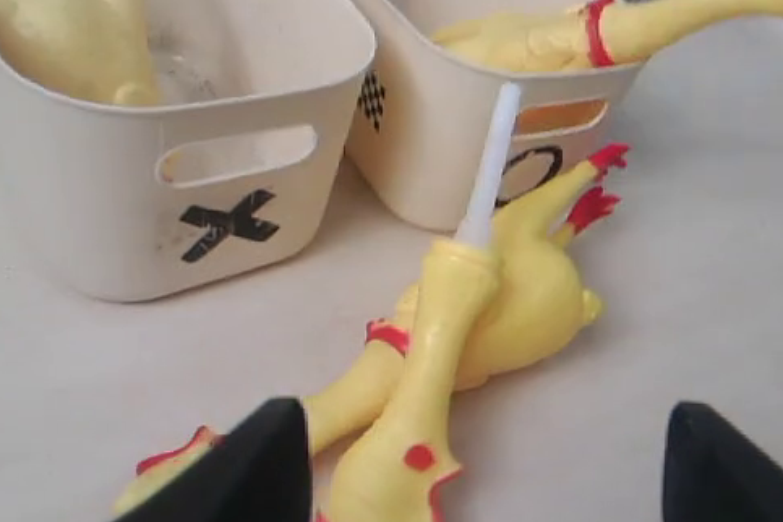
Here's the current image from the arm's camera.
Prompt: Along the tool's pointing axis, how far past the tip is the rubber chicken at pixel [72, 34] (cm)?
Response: 32.5

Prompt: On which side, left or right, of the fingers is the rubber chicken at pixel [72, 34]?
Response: left

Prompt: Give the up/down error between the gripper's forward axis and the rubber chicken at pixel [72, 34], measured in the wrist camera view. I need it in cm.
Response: up 2.6

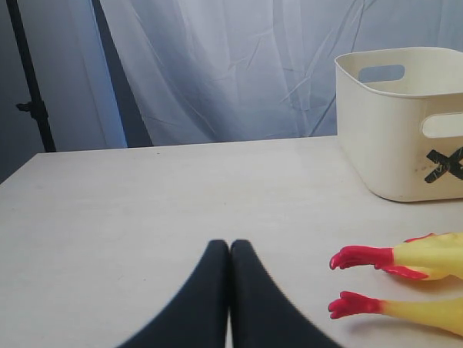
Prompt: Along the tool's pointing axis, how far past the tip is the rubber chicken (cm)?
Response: 20.4

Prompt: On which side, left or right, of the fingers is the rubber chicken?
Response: right

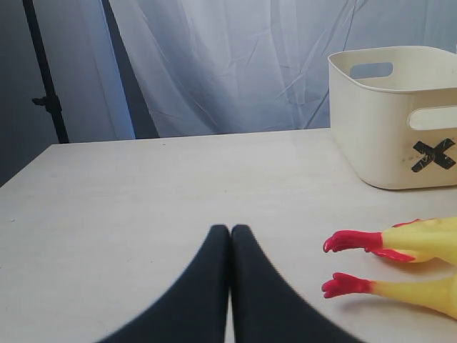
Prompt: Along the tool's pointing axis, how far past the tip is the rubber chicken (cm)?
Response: 20.5

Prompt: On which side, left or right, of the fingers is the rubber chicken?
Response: right

